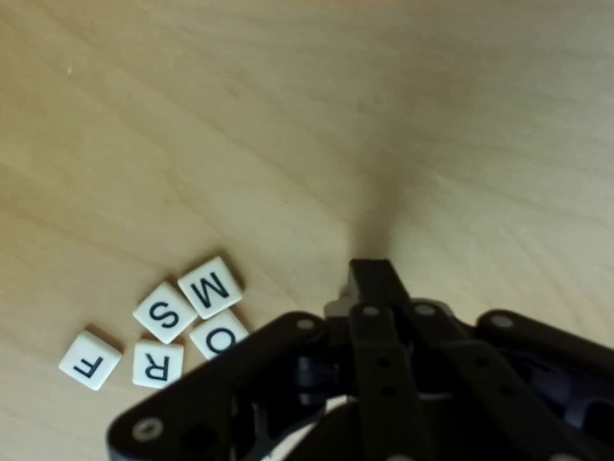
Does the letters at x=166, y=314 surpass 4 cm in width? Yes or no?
No.
